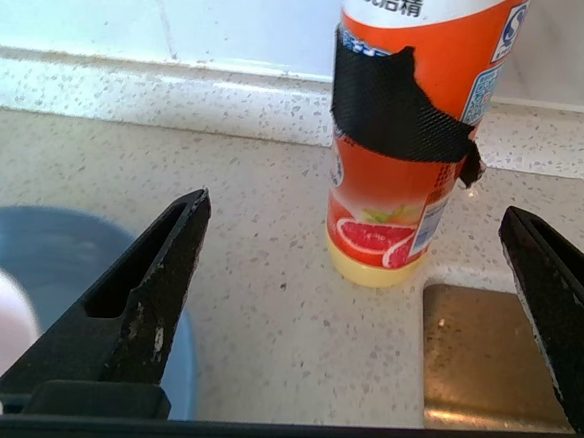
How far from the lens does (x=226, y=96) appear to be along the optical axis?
260 mm

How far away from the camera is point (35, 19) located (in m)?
0.261

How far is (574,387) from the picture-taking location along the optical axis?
0.075m

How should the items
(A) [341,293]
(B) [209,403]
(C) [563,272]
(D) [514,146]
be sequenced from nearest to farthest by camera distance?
(C) [563,272], (B) [209,403], (A) [341,293], (D) [514,146]

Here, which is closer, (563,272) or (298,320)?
(563,272)

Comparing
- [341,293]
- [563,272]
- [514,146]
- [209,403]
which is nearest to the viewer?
[563,272]

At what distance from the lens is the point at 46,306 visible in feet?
0.641

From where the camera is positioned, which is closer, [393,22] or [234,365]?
[393,22]

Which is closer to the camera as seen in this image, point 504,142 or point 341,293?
point 341,293

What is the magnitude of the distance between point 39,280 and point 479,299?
0.233m

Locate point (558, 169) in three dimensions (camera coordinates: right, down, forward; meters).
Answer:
(0.176, -0.033, 0.249)

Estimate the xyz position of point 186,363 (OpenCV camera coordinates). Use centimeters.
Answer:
(-3.7, 5.1, 14.2)

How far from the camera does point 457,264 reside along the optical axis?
207mm

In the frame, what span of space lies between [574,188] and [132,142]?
0.954 feet

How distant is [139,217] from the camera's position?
0.782 feet

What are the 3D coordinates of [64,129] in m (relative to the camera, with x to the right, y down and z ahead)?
(-0.159, -0.063, 0.290)

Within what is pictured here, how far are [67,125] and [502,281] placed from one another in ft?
0.996

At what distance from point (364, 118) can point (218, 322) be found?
0.113m

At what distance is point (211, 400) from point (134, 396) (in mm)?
104

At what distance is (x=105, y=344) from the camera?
72mm

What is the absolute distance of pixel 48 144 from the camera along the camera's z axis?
28.1 centimetres

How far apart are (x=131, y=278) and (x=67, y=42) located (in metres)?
0.248

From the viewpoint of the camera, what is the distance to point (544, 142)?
0.239 meters
